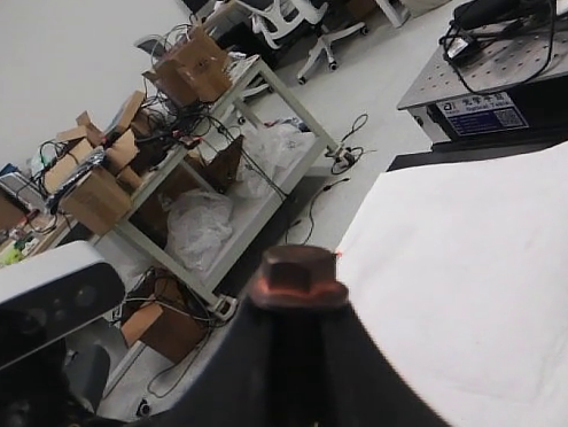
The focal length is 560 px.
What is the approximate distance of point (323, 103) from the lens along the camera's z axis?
358.7cm

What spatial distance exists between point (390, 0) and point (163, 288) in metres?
2.450

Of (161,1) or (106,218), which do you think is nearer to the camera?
(106,218)

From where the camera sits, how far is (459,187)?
722 mm

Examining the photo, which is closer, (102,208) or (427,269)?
(427,269)

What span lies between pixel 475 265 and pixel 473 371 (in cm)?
12.9

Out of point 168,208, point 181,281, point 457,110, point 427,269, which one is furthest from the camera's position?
point 168,208

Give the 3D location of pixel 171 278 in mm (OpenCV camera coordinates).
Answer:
(-512, 294, 2575)

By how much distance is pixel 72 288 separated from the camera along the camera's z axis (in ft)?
0.589

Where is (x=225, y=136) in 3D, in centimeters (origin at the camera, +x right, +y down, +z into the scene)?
(-31.3, -41.5, 297.4)

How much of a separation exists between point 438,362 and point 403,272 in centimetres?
14.9

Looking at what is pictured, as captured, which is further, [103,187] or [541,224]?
[103,187]

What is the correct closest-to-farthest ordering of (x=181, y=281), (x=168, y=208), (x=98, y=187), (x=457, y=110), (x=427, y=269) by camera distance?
(x=427, y=269) < (x=457, y=110) < (x=98, y=187) < (x=181, y=281) < (x=168, y=208)

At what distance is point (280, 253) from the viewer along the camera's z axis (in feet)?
0.363

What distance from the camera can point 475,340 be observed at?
544 millimetres

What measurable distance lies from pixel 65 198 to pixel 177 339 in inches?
31.72

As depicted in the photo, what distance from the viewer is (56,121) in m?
3.928

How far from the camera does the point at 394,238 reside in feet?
2.455

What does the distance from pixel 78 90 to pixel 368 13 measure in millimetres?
2189

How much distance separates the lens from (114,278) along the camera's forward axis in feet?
0.627

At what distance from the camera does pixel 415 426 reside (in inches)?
3.05

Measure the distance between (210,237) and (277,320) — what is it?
2510mm

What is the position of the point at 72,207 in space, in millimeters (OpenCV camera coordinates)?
(-810, -26, 2169)
